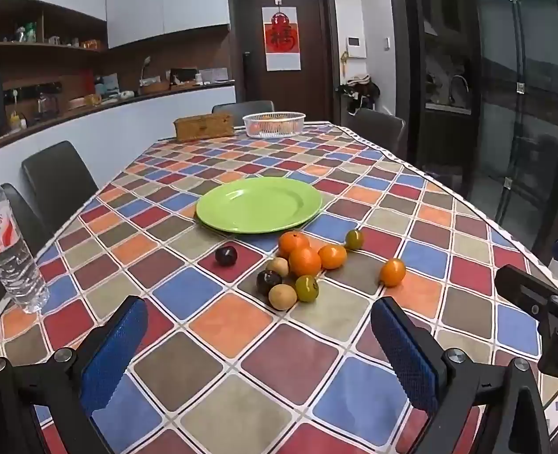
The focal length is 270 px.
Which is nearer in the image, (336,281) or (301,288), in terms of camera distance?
(301,288)

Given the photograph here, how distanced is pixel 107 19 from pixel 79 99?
0.784m

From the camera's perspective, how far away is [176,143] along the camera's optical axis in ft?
3.481

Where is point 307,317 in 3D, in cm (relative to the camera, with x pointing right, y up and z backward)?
(3.0, -9.3, -26.9)

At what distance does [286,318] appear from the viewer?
269mm

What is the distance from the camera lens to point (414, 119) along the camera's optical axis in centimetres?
184.7

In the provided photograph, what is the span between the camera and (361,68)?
7.108 feet

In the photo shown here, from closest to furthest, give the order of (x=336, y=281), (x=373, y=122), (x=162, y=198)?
(x=336, y=281)
(x=162, y=198)
(x=373, y=122)

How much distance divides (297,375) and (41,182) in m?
1.143

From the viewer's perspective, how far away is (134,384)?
0.192 metres

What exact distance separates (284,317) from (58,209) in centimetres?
106.6

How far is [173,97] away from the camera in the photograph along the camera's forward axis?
1.836m

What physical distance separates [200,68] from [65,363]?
2446mm

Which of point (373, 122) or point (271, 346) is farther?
point (373, 122)

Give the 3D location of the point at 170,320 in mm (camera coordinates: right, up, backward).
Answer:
(-115, -102, -265)

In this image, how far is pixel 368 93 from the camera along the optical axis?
202.3cm

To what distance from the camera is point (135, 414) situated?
166 millimetres

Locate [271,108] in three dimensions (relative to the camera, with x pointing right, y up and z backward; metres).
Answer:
(-0.038, 0.669, -1.443)

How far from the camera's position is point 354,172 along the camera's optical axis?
637mm

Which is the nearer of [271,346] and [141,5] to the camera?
[271,346]

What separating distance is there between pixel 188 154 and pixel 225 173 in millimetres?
290

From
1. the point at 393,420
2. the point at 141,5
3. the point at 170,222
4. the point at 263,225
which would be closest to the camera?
the point at 393,420

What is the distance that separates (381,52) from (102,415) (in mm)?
2562
